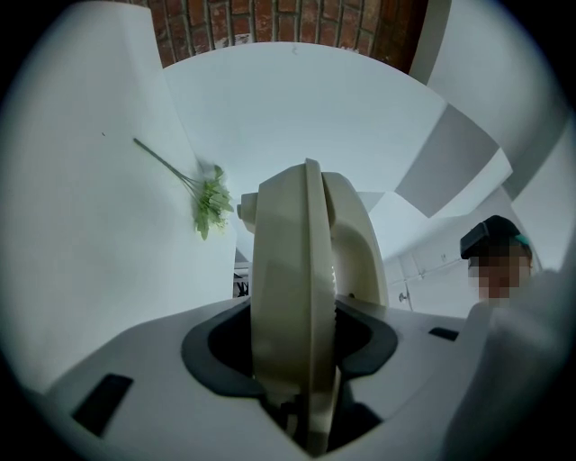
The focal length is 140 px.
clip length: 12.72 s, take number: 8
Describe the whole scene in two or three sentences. A cream plastic-looking object stands in the middle, between the dark jaws of a gripper, with broad white surfaces around it. A leafy green sprig lies to the left, and reddish brickwork shows at the top. On the right is a person with a pixelated face and something dark on their head.
Which sits further from the lens, the spot at (260, 178) or the spot at (271, 320)? The spot at (260, 178)
Which is closer to the camera if you compare the spot at (408, 222) and the spot at (335, 134)? The spot at (335, 134)
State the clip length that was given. 12.72 s
How much further away from here is the spot at (178, 285) than the point at (301, 298)? Give it in centimeters. 13.3 cm
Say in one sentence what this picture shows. A wide-angle view from a gripper shows a cream-coloured object between its dark jaws, with white surfaces around it.
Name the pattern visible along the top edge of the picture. Brickwork
